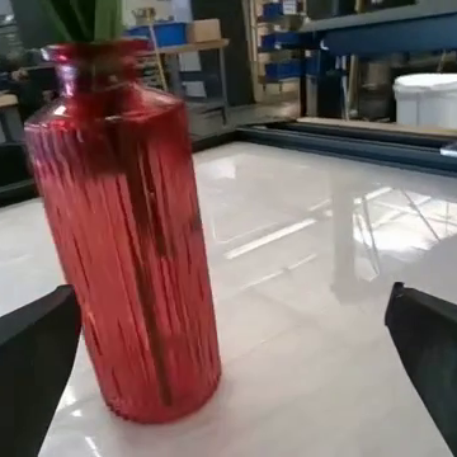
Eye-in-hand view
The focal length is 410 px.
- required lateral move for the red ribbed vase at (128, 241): left
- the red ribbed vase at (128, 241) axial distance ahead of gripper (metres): 0.02
